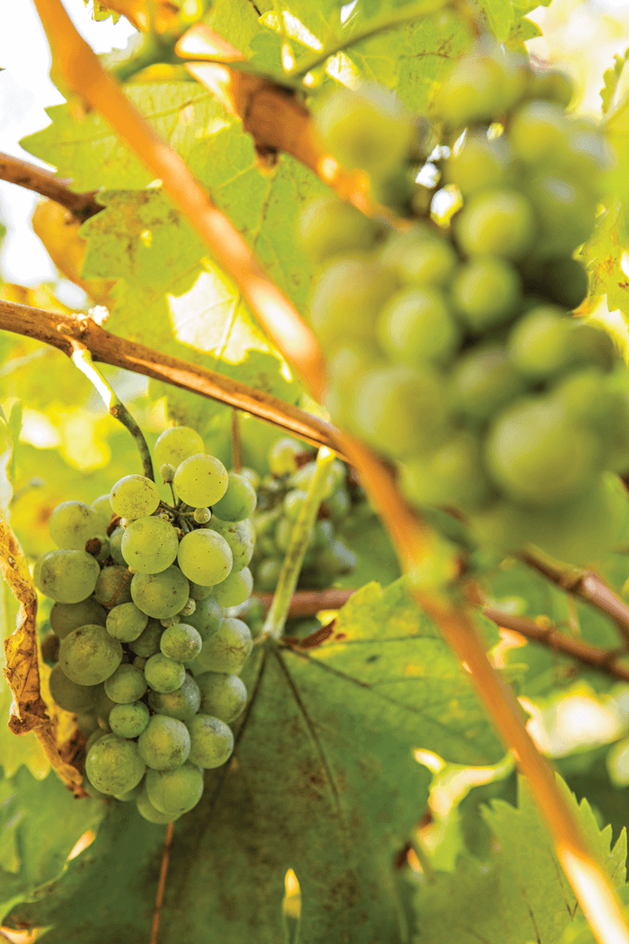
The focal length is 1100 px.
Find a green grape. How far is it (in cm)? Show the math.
Pixel: (540, 454)
Edge pixels: (490, 431), (593, 477)
Size in pixels = sqrt((593 - 490)^2 + (477 - 431)^2) = 113 px
Physical size: about 1.6 cm
Distance from the camera = focal length * physical size / size in pixels = 1100 * 1.6 / 113 = 15.6 cm
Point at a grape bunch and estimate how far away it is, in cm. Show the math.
Pixel: (153, 625)
Edge pixels: (141, 814), (167, 430)
Size in pixels = sqrt((167 - 141)^2 + (814 - 430)^2) = 385 px
Physical size: about 9.0 cm
Distance from the camera = focal length * physical size / size in pixels = 1100 * 9.0 / 385 = 25.7 cm
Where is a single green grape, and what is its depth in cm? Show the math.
Pixel: (67, 576)
Edge pixels: (33, 577), (99, 573)
Size in pixels = sqrt((99 - 33)^2 + (577 - 573)^2) = 66 px
Physical size: about 1.5 cm
Distance from the camera = focal length * physical size / size in pixels = 1100 * 1.5 / 66 = 25.0 cm
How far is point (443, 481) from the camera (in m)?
0.16
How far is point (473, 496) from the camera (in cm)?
16.1
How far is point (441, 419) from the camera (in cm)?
16.0
